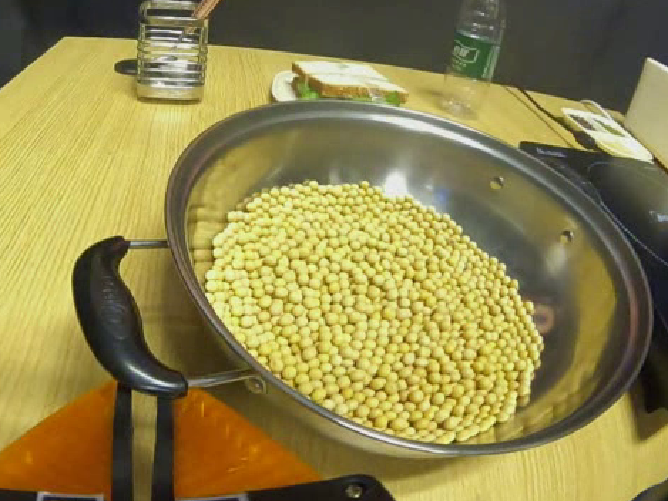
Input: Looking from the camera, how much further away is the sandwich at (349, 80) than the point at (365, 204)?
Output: Just about 12.9 cm.
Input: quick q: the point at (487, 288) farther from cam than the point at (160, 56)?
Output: no
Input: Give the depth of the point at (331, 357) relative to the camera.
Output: Estimated at 22.2 cm.
